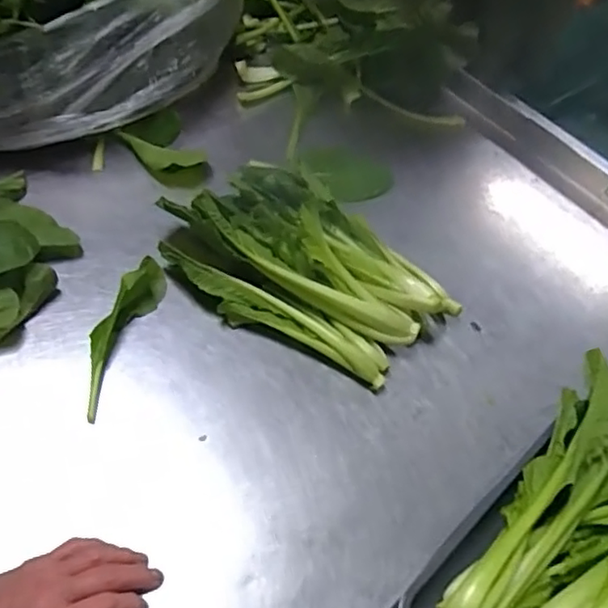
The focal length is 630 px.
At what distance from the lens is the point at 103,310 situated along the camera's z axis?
2.056ft

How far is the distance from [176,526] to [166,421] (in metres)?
0.096

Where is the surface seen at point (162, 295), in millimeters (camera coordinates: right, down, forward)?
(-153, -10, 666)

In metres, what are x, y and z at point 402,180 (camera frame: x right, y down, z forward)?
(0.120, -0.155, 0.801)

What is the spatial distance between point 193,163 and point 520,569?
54.4 cm

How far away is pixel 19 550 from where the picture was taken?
50.7cm

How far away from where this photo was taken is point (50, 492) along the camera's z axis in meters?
0.530

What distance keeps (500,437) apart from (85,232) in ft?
1.592

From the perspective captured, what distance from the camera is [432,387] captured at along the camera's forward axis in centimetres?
65.4

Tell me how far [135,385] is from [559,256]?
1.690 feet

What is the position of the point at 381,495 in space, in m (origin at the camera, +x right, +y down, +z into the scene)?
(0.066, 0.170, 0.579)

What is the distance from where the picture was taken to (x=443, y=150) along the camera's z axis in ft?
2.794

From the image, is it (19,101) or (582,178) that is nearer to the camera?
(19,101)

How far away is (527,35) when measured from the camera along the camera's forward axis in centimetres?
89.2

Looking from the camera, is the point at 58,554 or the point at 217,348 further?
the point at 217,348

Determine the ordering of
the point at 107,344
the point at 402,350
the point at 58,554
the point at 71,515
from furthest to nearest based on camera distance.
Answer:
the point at 402,350 > the point at 107,344 > the point at 71,515 > the point at 58,554

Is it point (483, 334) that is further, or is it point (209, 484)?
point (483, 334)

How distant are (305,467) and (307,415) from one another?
5.4 centimetres

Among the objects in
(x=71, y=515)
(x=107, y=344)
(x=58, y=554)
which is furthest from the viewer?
(x=107, y=344)

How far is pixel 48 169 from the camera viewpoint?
2.405ft

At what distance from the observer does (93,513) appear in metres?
0.530

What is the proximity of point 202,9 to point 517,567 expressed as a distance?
0.680 metres

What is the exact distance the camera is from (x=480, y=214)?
79.7 centimetres
